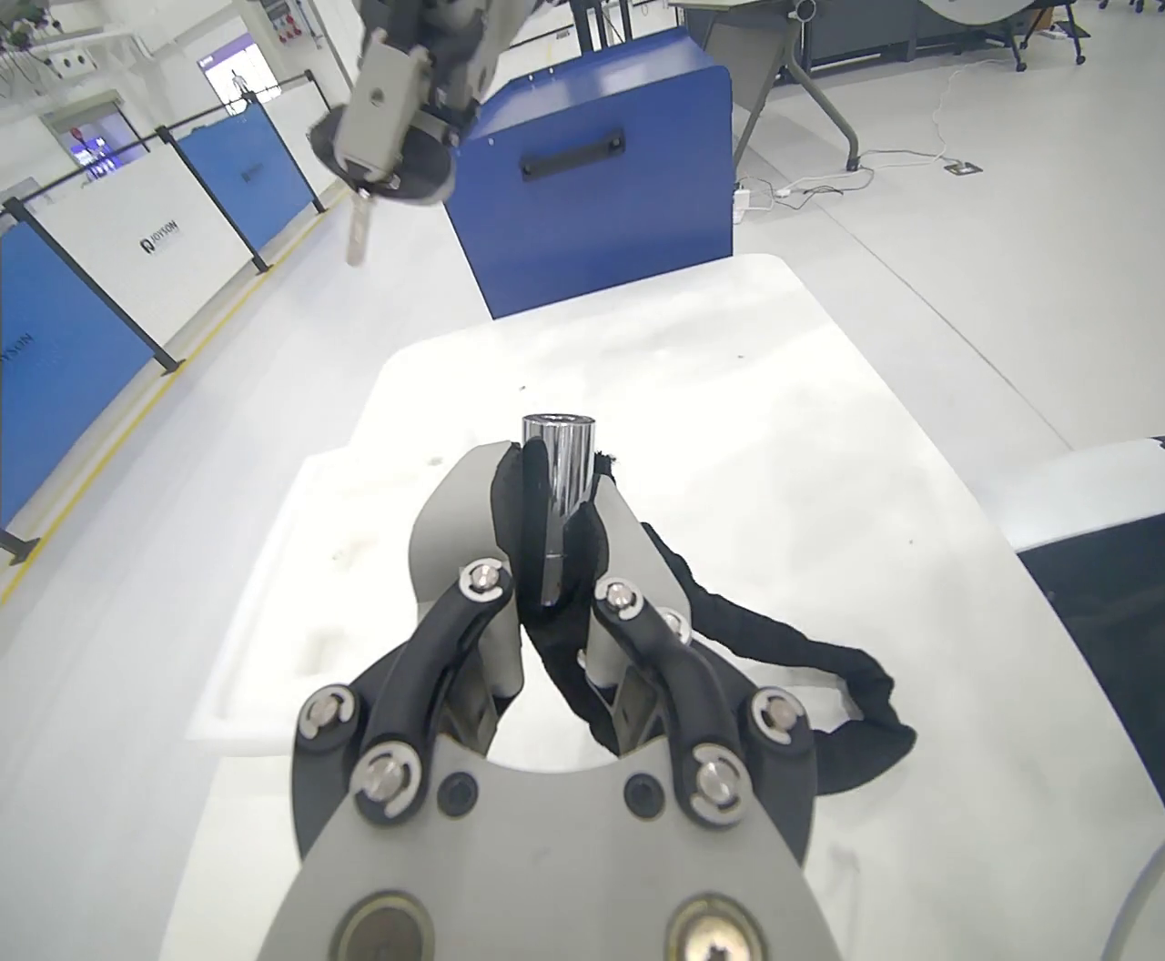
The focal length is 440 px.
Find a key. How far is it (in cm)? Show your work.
Location: (359, 230)
Edge pixels: (355, 266), (363, 188)
Size in pixels = √((363 - 355)² + (266 - 188)²) = 78 px
Physical size ≈ 3.1 cm
Depth = focal length × physical size / size in pixels = 440 × 3.1 / 78 = 17.5 cm
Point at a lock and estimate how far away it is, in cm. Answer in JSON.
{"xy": [559, 457], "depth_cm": 11.1}
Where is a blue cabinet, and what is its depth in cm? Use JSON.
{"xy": [590, 181], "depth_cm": 58.2}
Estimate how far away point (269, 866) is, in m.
0.269
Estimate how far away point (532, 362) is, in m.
0.578
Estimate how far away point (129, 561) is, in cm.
159.4
